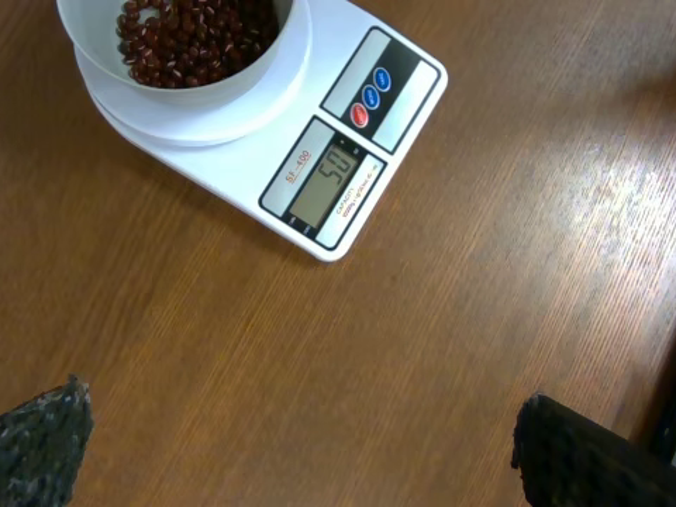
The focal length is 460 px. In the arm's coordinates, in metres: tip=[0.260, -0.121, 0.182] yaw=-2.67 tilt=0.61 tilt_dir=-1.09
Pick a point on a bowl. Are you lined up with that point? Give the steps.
Bowl: at (99, 35)
Spot straight below the gripper: (308, 355)
Error right in the picture ≈ -0.118 m
Error up in the picture ≈ 0.174 m
Picture right, in the arm's axes = (cos(yaw), sin(yaw)) = (cos(-2.67), sin(-2.67)) = (-0.891, -0.454)
Picture up, in the arm's axes = (-sin(yaw), cos(yaw)) = (0.454, -0.891)
Move = error right * picture right + error up * picture up = -0.118 * (-0.891, -0.454) + 0.174 * (0.454, -0.891) = (0.184, -0.101) m
Goal = tip + move = (0.260, -0.121) + (0.184, -0.101) = (0.444, -0.222) m
Length of the move = sqrt(0.184^2 + (-0.101)^2) = 0.210 m
Lined up (within 0.02 m)? 0.210 >= 0.02, so no
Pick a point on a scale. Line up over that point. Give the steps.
Scale: at (296, 149)
Spot straight below the gripper: (308, 355)
Error right in the picture ≈ -0.010 m
Error up in the picture ≈ 0.126 m
Picture right, in the arm's axes = (cos(yaw), sin(yaw)) = (cos(-2.67), sin(-2.67)) = (-0.891, -0.454)
Picture up, in the arm's axes = (-sin(yaw), cos(yaw)) = (0.454, -0.891)
Move = error right * picture right + error up * picture up = -0.010 * (-0.891, -0.454) + 0.126 * (0.454, -0.891) = (0.066, -0.108) m
Goal = tip + move = (0.260, -0.121) + (0.066, -0.108) = (0.326, -0.229) m
Length of the move = sqrt(0.066^2 + (-0.108)^2) = 0.127 m
Lined up to begin with (within 0.02 m)? 0.127 >= 0.02, so no
